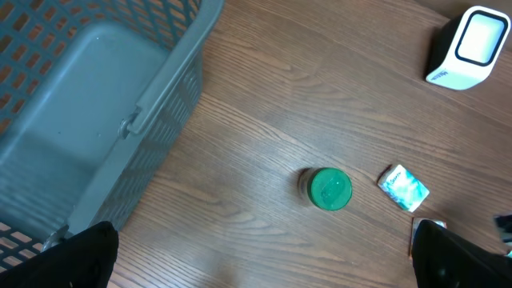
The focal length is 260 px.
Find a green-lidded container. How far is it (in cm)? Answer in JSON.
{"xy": [324, 182], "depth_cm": 39.5}
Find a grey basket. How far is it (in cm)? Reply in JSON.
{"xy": [102, 75], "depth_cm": 46.6}
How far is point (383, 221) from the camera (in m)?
0.48
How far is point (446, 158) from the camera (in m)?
0.51
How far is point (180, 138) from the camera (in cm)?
46.9
